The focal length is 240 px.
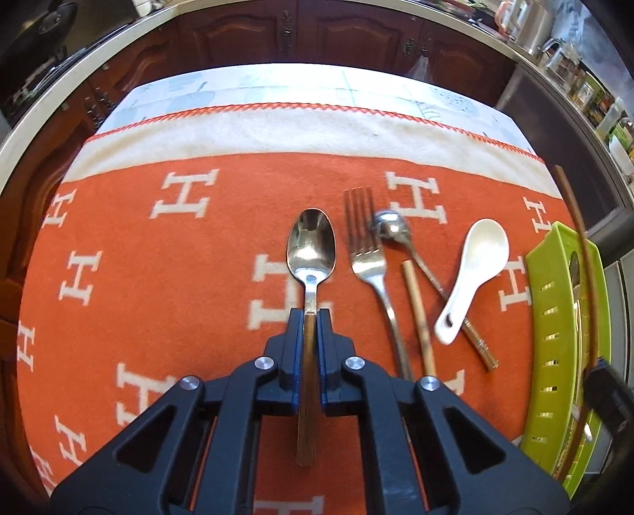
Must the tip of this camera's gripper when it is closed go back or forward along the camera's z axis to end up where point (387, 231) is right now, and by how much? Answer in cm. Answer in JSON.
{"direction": "forward", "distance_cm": 2.2}

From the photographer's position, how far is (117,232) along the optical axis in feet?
0.481

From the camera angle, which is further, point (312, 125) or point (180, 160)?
point (312, 125)

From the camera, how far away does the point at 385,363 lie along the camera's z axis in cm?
12.3

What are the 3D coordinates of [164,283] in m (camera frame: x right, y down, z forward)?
(-0.092, 0.021, 0.134)

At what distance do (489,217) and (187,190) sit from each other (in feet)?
0.818

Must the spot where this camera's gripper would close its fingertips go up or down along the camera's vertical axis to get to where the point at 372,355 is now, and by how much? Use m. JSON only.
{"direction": "down", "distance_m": 0.024}

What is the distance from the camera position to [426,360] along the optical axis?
120mm

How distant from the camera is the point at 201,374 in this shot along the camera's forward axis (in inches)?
4.50

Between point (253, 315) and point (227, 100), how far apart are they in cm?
22.7

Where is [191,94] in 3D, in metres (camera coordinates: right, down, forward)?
(-0.147, -0.194, 0.233)

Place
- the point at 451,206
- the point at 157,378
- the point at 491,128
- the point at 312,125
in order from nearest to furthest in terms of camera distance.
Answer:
1. the point at 157,378
2. the point at 451,206
3. the point at 312,125
4. the point at 491,128

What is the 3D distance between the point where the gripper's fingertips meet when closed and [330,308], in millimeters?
13

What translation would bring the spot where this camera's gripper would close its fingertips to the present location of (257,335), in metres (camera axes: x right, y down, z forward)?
(-0.028, 0.012, -0.004)

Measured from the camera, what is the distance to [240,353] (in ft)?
0.399

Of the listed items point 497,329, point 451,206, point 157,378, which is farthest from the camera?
point 451,206

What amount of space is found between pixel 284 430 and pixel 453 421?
91 mm

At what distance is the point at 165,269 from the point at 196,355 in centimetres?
5.9

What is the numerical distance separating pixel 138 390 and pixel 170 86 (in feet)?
1.197

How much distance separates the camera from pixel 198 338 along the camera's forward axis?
4.83 inches

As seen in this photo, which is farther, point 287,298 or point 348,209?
point 348,209

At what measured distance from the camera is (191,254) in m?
0.144

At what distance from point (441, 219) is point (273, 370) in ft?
0.513

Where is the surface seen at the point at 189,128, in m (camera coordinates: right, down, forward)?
(-0.117, -0.117, 0.196)

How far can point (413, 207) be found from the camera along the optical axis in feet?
0.550

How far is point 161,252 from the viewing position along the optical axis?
0.468 ft

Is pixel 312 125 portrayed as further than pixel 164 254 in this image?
Yes
